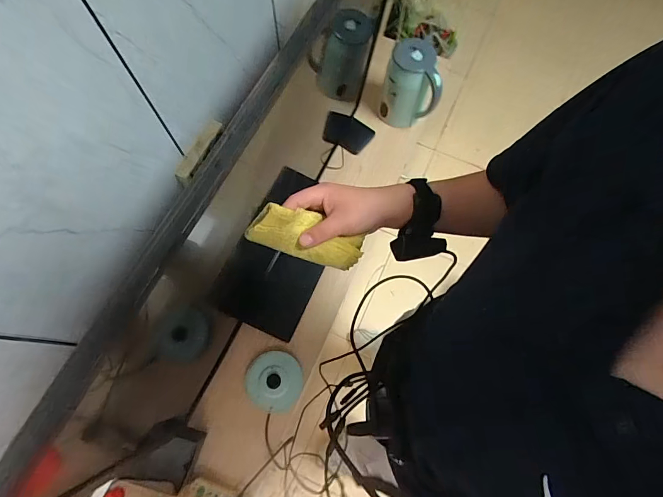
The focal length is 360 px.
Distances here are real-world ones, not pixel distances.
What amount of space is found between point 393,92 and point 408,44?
135 mm

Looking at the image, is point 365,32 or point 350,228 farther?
point 365,32

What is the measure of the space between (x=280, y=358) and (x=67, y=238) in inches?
24.19

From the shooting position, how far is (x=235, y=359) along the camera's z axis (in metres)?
0.98

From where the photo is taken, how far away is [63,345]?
2.079ft

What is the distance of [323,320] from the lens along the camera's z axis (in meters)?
1.04

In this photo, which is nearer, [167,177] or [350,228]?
[350,228]

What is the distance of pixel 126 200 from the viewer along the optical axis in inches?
25.11

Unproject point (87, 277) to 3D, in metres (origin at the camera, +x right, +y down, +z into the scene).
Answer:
(-0.436, 0.052, 0.642)

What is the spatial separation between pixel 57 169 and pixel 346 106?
1053 mm

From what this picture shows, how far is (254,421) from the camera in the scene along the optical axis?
0.97 metres

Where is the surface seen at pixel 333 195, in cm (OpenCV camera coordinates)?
(0.3, -6.4, 42.9)

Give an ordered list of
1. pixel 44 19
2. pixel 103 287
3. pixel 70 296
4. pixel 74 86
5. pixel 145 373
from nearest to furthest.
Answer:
pixel 44 19 < pixel 74 86 < pixel 70 296 < pixel 103 287 < pixel 145 373

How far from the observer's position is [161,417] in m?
0.97

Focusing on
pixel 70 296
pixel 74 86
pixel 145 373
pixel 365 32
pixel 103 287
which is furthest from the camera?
pixel 365 32

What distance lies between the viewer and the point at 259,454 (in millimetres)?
944

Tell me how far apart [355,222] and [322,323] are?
0.66 metres

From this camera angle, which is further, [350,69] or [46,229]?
[350,69]

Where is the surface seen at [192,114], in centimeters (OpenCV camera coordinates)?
(-27.8, -26.8, 71.7)

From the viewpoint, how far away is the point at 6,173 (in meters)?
0.43

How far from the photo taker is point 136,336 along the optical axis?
0.93 meters

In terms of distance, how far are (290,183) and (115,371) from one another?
0.73 m

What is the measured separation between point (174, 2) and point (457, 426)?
0.77 m
